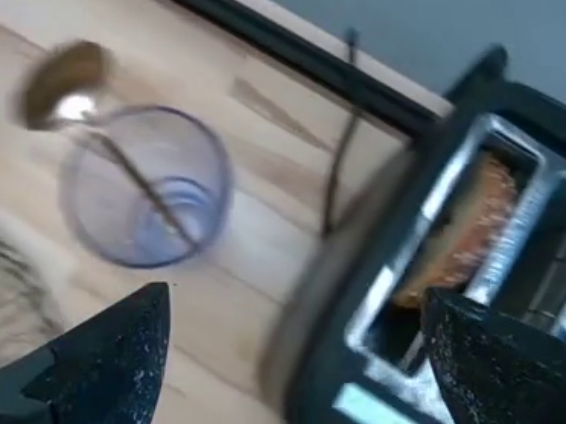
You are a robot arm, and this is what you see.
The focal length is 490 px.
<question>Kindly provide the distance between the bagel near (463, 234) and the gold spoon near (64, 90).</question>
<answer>About 7.9 inches</answer>
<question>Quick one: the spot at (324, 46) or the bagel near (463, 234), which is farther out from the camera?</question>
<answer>The spot at (324, 46)</answer>
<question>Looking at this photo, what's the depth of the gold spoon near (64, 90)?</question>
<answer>About 8.4 inches</answer>
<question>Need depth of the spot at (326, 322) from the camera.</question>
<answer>About 9.2 inches</answer>
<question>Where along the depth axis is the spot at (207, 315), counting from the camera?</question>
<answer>About 15.0 inches</answer>
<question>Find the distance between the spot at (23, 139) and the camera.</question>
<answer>About 15.6 inches</answer>
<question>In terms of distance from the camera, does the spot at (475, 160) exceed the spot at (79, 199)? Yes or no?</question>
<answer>No</answer>
